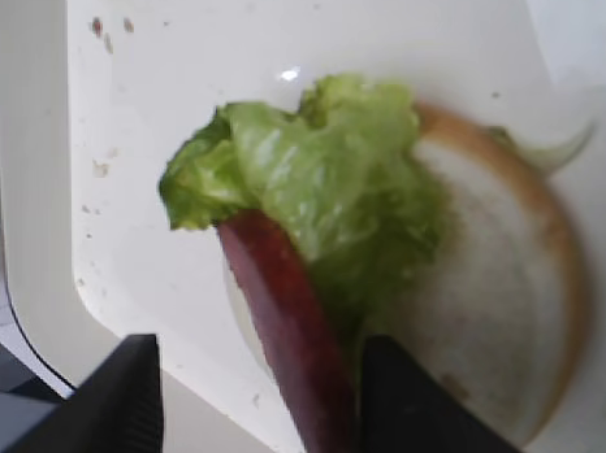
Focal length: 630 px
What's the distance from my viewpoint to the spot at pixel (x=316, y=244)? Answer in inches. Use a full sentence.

Along the camera's viewing axis, the spot at pixel (x=316, y=244) is 4.7 inches out.

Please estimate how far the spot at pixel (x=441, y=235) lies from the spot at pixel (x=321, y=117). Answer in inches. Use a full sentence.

The spot at pixel (x=441, y=235) and the spot at pixel (x=321, y=117) are 1.3 inches apart.

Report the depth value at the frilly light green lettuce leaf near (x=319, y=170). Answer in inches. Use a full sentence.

The camera sees the frilly light green lettuce leaf near (x=319, y=170) at a depth of 4.6 inches.

